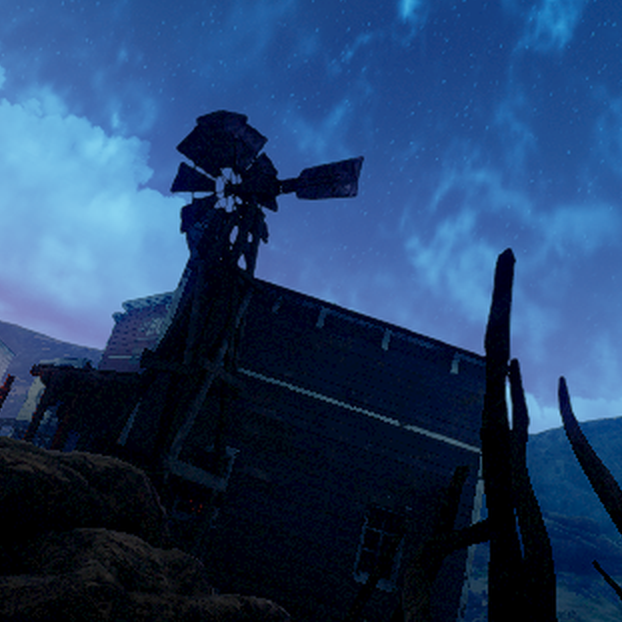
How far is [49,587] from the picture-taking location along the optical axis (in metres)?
3.27

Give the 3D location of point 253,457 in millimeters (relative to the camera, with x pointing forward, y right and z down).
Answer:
(14558, -1308, 3121)

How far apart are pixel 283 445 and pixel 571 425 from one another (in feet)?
43.8

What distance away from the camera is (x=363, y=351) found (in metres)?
15.7

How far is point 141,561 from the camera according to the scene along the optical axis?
155 inches

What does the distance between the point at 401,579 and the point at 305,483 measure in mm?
2755

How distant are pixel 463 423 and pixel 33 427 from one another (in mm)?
9644

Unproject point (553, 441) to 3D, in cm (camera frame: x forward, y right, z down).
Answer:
(7378, 2602, 1358)

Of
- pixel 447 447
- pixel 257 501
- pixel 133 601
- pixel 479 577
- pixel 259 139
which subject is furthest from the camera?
pixel 479 577

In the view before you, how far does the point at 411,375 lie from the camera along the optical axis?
1583cm

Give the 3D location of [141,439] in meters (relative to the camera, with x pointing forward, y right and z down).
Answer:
(14.14, -3.70, 2.70)

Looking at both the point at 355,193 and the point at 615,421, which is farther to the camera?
the point at 615,421

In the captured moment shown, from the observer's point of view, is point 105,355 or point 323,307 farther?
point 105,355

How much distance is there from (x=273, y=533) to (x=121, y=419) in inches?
243

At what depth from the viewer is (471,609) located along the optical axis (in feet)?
134

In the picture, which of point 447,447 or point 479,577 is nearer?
point 447,447

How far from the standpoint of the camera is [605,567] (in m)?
49.3

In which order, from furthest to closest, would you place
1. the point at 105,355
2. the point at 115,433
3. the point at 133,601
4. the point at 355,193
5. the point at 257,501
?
the point at 105,355, the point at 257,501, the point at 355,193, the point at 115,433, the point at 133,601

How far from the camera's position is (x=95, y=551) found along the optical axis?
366cm

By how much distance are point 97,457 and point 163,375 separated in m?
9.77

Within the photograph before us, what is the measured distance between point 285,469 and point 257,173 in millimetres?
6675

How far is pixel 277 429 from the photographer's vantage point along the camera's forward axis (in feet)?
48.7

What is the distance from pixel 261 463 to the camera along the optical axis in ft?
47.8
